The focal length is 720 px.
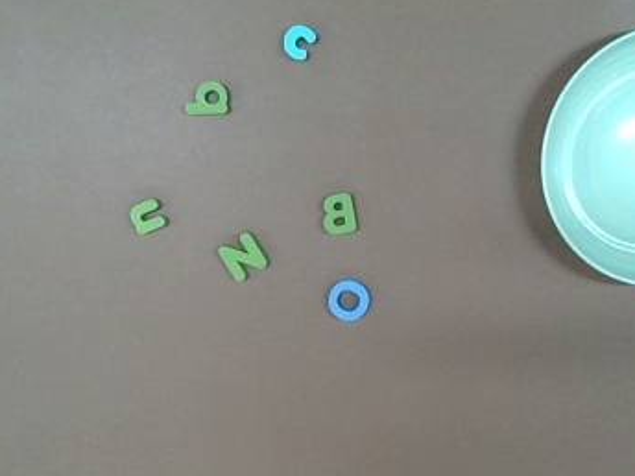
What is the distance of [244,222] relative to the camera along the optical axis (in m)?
0.578

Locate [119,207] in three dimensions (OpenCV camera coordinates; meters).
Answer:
(-0.158, -0.023, 0.580)

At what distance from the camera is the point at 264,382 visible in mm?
592

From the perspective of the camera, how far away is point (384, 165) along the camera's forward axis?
57.1 cm

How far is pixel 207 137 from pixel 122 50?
9.1cm

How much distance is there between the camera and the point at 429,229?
0.575 meters

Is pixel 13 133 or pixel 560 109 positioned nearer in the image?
pixel 560 109

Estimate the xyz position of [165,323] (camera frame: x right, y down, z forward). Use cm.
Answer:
(-12.5, 7.1, 58.9)

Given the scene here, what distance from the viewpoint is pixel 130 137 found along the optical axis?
1.882ft

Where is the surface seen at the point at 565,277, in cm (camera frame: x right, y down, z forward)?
(20.2, 3.3, 57.5)

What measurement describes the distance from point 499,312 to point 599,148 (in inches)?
5.93

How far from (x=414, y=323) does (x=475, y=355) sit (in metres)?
0.058

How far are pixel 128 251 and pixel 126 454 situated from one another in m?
0.174

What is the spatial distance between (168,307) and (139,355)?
0.158 feet

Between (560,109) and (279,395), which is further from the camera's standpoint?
(279,395)

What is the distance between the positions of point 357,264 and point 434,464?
0.606ft

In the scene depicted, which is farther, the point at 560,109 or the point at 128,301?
the point at 128,301

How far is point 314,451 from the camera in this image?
0.597 m

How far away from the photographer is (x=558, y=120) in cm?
54.4

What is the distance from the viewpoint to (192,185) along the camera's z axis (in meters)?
0.576

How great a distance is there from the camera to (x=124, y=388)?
59.6 centimetres
